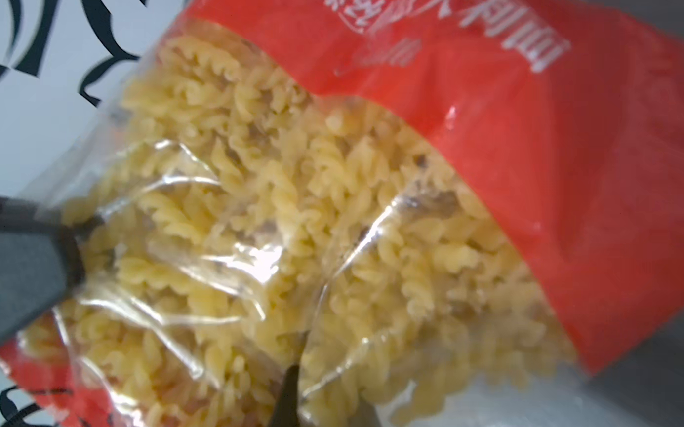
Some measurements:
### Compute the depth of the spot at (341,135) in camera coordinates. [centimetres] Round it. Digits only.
8

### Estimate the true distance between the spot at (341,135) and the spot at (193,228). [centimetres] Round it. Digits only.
5

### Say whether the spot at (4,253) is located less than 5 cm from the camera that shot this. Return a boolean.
False

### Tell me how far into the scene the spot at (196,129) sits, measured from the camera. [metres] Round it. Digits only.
0.10

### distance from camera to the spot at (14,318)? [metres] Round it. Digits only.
0.08

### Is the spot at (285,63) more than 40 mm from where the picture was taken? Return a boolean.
True

